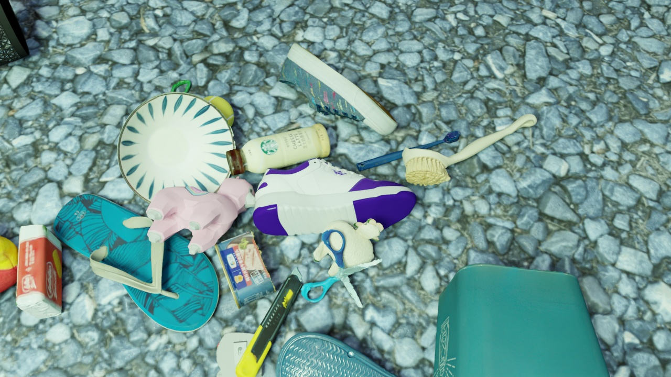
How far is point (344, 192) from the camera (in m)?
0.694
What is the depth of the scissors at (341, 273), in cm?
68.2
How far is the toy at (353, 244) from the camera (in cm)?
70.2
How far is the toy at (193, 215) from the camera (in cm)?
69.9
